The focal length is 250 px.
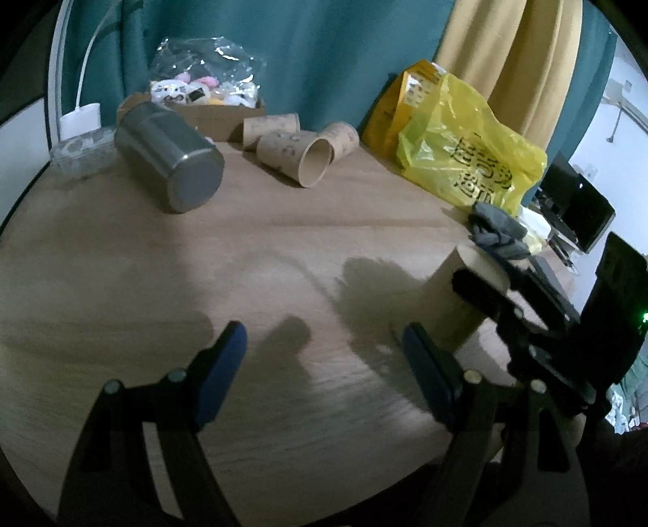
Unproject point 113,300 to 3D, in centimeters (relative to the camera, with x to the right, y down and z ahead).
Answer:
(-15.6, 2.7, 13.5)

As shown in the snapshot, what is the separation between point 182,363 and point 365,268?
18.1 cm

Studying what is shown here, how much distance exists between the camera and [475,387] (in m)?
0.063

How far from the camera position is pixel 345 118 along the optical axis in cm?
51.7

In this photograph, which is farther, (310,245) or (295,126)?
(295,126)

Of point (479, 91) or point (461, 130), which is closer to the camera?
point (461, 130)

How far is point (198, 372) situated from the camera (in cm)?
7.3

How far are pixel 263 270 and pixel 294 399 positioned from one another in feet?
0.350

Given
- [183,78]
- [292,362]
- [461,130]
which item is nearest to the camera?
[292,362]

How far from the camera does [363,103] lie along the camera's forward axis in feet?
1.602

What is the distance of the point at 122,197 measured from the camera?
0.678 feet

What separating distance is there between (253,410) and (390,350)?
4.43 inches

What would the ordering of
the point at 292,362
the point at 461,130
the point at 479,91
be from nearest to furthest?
the point at 292,362
the point at 461,130
the point at 479,91

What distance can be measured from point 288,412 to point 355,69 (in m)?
0.583

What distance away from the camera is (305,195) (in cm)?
30.5

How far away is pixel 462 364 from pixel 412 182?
1.241 feet

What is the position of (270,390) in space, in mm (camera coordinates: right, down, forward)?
(-32, 77, 137)

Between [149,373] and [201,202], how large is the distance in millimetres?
174

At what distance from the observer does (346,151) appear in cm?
37.4

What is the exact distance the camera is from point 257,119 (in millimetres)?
321

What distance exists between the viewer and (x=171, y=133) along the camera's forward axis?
7.18 inches

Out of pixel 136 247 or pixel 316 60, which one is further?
pixel 316 60

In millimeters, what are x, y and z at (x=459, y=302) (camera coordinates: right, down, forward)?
(92, 25, 149)
